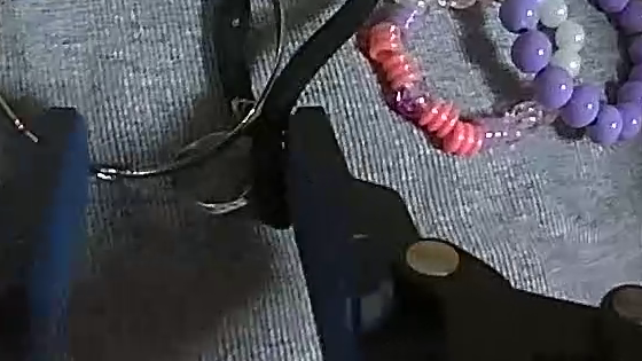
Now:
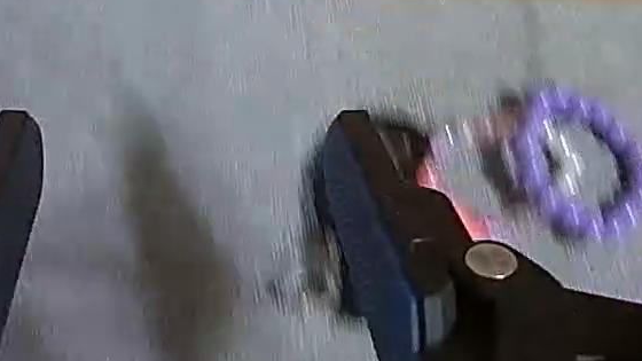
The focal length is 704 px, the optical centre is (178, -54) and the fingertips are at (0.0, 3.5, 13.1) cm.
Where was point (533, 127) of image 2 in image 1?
out of view
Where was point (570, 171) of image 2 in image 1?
[569, 44]
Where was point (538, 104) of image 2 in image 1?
out of view
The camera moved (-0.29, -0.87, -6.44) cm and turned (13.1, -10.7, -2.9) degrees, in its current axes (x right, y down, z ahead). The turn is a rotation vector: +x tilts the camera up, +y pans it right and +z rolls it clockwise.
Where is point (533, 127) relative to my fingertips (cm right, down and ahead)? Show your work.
In image 1: out of view, so can't triangulate
Depth ≈ 18.9 cm
Right of the camera ≈ 10.8 cm
Down from the camera ≈ 5.5 cm
From the fingertips = (right, down, depth) - fingertips = (10.8, 5.5, 18.9) - (0.0, 3.5, 13.1) = (10.8, 2.0, 5.8) cm
Between the fingers? no
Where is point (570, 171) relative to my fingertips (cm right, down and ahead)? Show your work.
In image 1: (569, 44)
Lens distortion: too large to triangulate
Depth ≈ 18.8 cm
Right of the camera ≈ 12.3 cm
Down from the camera ≈ 7.0 cm
From the fingertips = (right, down, depth) - fingertips = (12.3, 7.0, 18.8) - (0.0, 3.5, 13.1) = (12.3, 3.5, 5.7) cm
Between the fingers? no
